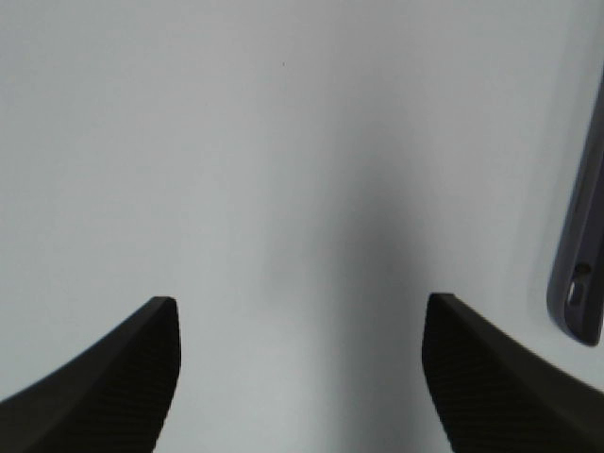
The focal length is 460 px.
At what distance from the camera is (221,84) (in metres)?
0.367

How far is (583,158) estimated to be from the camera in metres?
0.356

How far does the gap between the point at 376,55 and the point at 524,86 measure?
0.116m

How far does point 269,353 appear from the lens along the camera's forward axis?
349 millimetres

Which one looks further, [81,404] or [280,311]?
[280,311]

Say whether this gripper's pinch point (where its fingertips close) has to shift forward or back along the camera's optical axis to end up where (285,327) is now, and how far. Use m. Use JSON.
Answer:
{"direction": "forward", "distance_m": 0.230}

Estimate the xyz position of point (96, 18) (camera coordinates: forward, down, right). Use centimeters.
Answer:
(37.3, -14.9, -16.2)

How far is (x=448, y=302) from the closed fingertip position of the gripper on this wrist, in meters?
0.038

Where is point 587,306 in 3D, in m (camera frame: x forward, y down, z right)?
(0.336, 0.072, 0.205)

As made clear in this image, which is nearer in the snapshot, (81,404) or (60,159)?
(81,404)

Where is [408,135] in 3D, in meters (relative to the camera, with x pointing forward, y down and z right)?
(0.361, -0.055, 0.083)

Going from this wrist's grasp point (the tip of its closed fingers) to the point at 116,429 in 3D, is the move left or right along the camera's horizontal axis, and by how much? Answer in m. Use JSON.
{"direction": "left", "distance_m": 0.032}

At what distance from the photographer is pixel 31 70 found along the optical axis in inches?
14.62

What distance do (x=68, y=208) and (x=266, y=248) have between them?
6.15 inches

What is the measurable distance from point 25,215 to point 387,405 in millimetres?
309

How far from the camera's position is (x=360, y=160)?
14.18 inches

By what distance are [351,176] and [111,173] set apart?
0.610ft

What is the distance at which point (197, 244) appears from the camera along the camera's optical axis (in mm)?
358

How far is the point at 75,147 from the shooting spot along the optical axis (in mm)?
366

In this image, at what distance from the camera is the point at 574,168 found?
0.356m

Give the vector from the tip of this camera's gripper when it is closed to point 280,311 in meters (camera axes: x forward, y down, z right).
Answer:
(0.231, 0.048, -0.015)

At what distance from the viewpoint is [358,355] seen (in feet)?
1.141

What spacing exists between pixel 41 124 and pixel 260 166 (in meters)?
0.174
